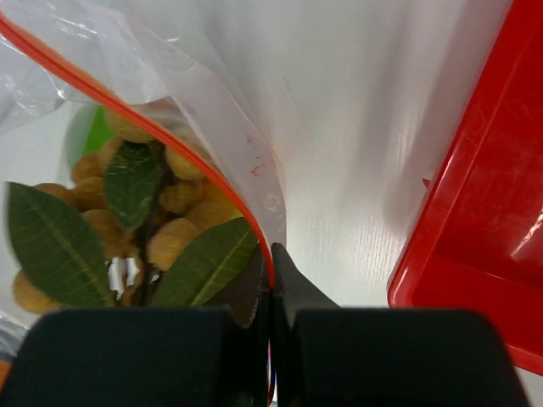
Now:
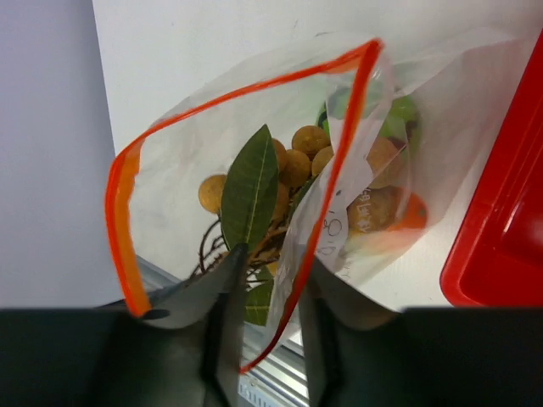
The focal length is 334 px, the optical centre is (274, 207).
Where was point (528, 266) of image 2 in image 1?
[445, 263]
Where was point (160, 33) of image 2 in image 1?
out of view
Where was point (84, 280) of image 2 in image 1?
out of view
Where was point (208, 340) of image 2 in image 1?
on the gripper
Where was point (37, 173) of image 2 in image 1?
out of view
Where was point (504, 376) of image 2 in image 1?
on the gripper
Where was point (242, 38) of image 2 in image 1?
out of view
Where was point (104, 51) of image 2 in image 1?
out of view
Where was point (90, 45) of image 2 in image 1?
out of view
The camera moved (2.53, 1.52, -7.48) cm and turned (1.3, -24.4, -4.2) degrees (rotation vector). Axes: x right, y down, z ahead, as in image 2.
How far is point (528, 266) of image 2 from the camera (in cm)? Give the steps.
Same point in image 1: (445, 263)
Lens distortion: small
Corrected for the turn = (445, 263) rotated by (-1.3, 24.4, 4.2) degrees = (688, 321)
Parallax in x = 688 − 528 = 160 px
Pixels from centre = 688 − 274 = 414 px
Depth = (focal length × move right − pixels from centre × move ahead) / parallax = (334 × 2.53 − 414 × (-7.48)) / 160 = (845.02 − (-3096.72)) / 160 = 3941.74 / 160 = 24.6 cm
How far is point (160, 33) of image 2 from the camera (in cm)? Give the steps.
Same point in image 1: out of view, so can't triangulate
Depth by eye ≈ 49.2 cm
